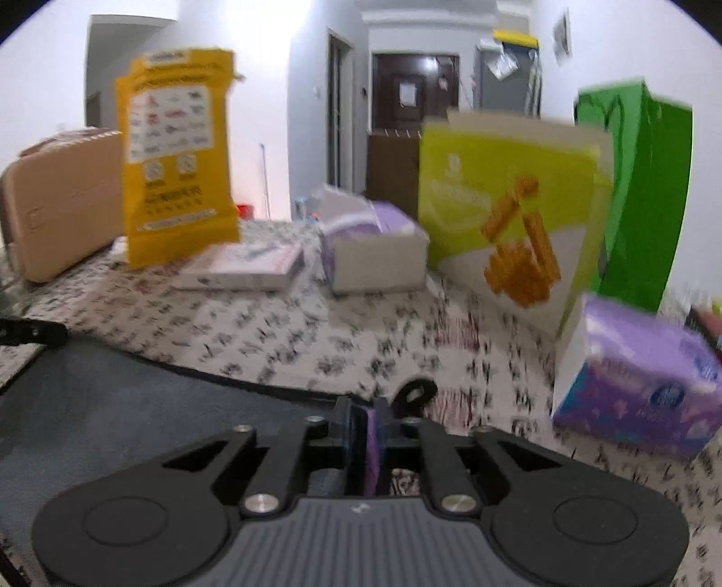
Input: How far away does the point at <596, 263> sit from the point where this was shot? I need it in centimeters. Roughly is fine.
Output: roughly 24 centimeters
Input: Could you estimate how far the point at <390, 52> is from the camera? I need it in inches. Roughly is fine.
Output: roughly 134 inches
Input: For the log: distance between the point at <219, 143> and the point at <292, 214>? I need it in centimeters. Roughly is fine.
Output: roughly 262 centimeters
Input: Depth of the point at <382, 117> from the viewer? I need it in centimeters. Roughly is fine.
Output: roughly 396 centimeters
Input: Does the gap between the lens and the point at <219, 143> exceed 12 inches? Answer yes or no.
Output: yes
